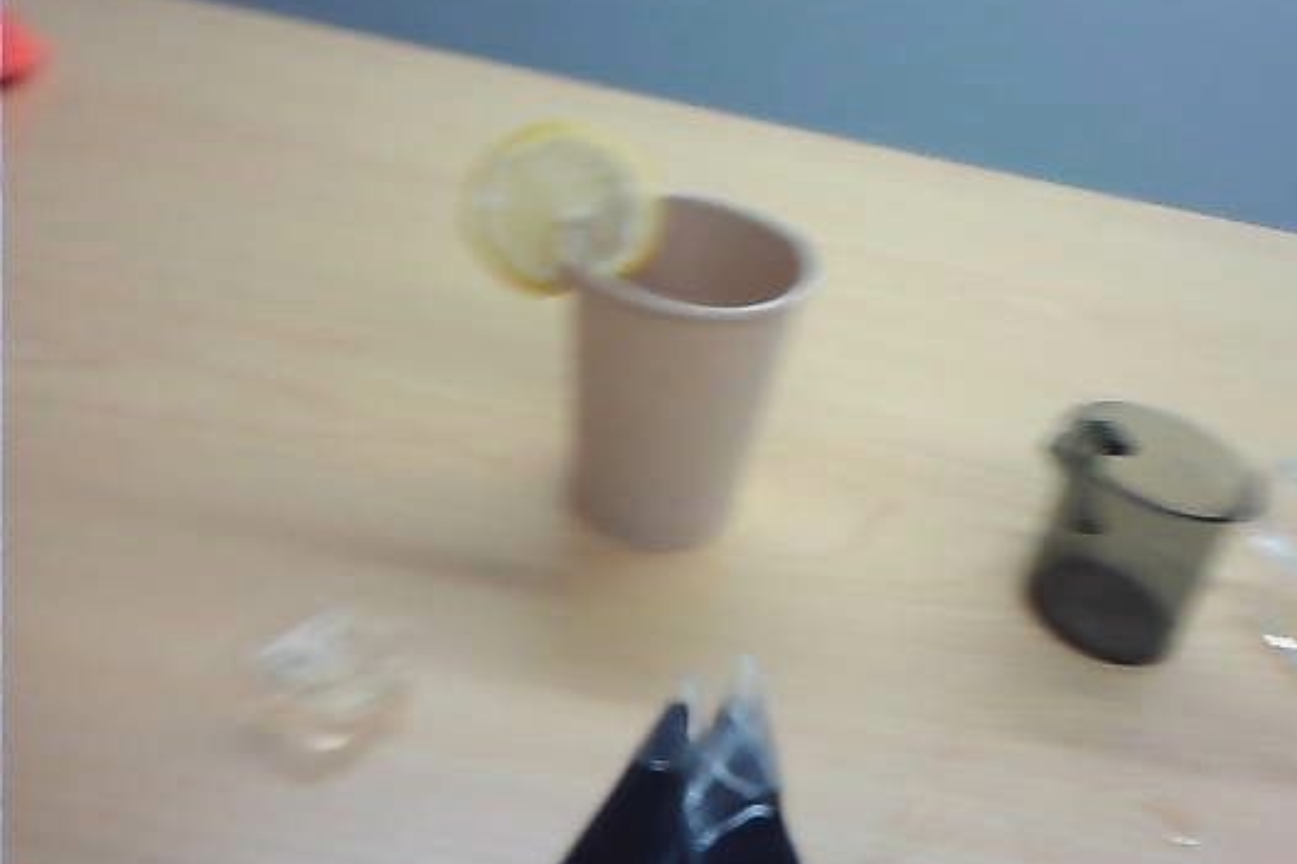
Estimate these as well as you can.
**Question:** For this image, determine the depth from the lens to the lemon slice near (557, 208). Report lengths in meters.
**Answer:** 0.315 m.

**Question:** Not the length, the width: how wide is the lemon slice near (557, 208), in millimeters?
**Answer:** Somewhere near 52 mm.

